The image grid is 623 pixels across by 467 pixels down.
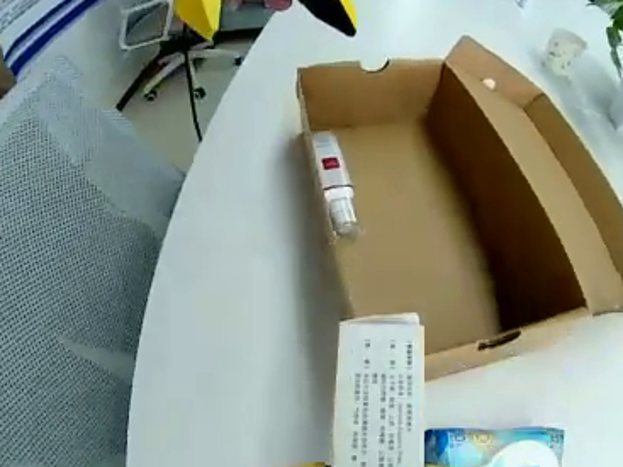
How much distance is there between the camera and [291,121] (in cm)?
41.3

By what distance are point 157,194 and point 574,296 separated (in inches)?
15.40

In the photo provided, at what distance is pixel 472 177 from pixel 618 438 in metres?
0.288

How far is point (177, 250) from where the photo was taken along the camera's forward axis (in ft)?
1.066

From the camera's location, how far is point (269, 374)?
0.255 m

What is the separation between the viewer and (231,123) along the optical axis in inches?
16.61

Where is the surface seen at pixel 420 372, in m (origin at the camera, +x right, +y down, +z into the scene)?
(0.031, 0.041, 0.096)

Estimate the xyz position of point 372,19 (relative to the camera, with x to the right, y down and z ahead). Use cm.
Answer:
(9.3, -41.6, 59.3)

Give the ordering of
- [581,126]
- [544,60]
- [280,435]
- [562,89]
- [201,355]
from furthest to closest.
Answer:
[544,60]
[562,89]
[581,126]
[201,355]
[280,435]

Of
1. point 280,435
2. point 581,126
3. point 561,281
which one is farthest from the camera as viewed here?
point 581,126

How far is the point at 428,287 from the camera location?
0.281 meters

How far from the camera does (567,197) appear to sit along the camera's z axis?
0.964ft

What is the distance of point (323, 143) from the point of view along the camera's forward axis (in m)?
0.344

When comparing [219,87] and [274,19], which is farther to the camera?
[219,87]

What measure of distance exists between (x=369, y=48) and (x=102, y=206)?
44.4 cm

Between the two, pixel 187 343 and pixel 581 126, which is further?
pixel 581 126

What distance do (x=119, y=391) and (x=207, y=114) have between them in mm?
1636

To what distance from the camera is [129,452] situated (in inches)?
8.83

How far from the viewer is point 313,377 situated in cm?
25.1

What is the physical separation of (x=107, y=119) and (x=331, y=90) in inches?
8.71

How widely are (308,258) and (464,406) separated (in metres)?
0.177

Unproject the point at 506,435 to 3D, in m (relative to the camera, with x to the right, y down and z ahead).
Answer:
(0.116, 0.121, 0.168)

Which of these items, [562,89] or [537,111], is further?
[562,89]
